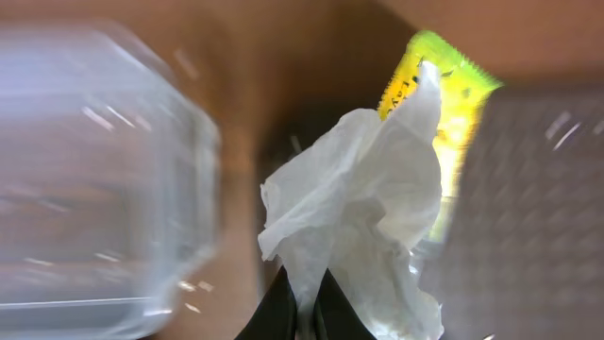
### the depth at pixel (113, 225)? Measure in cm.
Roughly 24.3 centimetres.

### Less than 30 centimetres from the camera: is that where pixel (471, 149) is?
yes

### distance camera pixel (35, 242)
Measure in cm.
24.6 centimetres from the camera.

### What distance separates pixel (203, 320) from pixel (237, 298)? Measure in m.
Around 0.032 metres.

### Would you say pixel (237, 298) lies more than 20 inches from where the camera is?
no

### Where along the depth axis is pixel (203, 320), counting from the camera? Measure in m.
0.235 metres.

